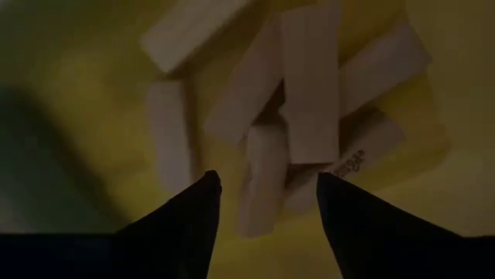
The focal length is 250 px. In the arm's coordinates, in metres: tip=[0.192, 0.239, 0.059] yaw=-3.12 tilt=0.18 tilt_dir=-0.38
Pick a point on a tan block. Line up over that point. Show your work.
Tan block: pixel (267, 151)
Spot straight below the gripper: (277, 158)
Error right in the picture ≈ -0.005 m
Error up in the picture ≈ 0.004 m
Picture right, in the arm's axes = (cos(yaw), sin(yaw)) = (cos(-3.12), sin(-3.12)) = (-1.000, -0.022)
Picture up, in the arm's axes = (-sin(yaw), cos(yaw)) = (0.022, -1.000)
Move = error right × picture right + error up × picture up = -0.005 × (-1.000, -0.022) + 0.004 × (0.022, -1.000) = (0.005, -0.004) m
Goal = tip + move = (0.192, 0.239) + (0.005, -0.004) = (0.197, 0.235) m
Length of the move = √(0.005² + (-0.004)²) = 0.006 m
Already lined up (within 0.02 m)? 0.006 < 0.02, so yes
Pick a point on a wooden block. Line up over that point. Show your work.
Wooden block: pixel (255, 78)
Spot straight below the gripper: (277, 158)
Error right in the picture ≈ -0.012 m
Error up in the picture ≈ 0.044 m
Picture right, in the arm's axes = (cos(yaw), sin(yaw)) = (cos(-3.12), sin(-3.12)) = (-1.000, -0.022)
Picture up, in the arm's axes = (-sin(yaw), cos(yaw)) = (0.022, -1.000)
Move = error right × picture right + error up × picture up = -0.012 × (-1.000, -0.022) + 0.044 × (0.022, -1.000) = (0.013, -0.044) m
Goal = tip + move = (0.192, 0.239) + (0.013, -0.044) = (0.205, 0.195) m
Length of the move = √(0.013² + (-0.044)²) = 0.046 m
Already lined up (within 0.02 m)? 0.046 ≥ 0.02, so no
